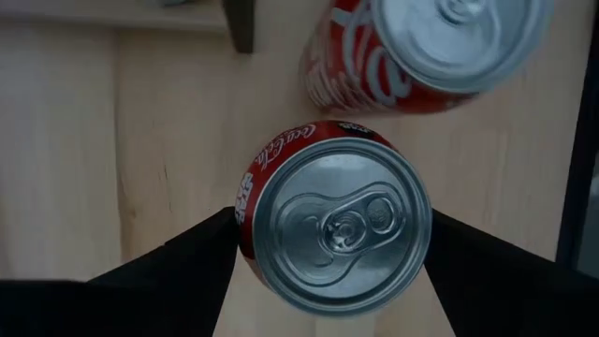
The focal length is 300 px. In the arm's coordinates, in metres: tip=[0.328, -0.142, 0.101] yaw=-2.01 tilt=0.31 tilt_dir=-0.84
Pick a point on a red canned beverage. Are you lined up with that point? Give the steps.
Red canned beverage: at (333, 215)
Going straight down, the gripper lands at: (329, 224)
Gap right in the picture ≈ -0.003 m
Gap up in the picture ≈ 0.007 m
Picture right, in the arm's axes = (cos(yaw), sin(yaw)) = (cos(-2.01), sin(-2.01)) = (-0.425, -0.905)
Picture up, in the arm's axes = (-sin(yaw), cos(yaw)) = (0.905, -0.425)
Move = gap right × picture right + gap up × picture up = -0.003 × (-0.425, -0.905) + 0.007 × (0.905, -0.425) = (0.008, 0.000) m
Goal = tip + move = (0.328, -0.142) + (0.008, 0.000) = (0.336, -0.142) m
Length of the move = √(0.008² + 0.000²) = 0.008 m
Lined up (within 0.02 m)? 0.008 < 0.02, so yes
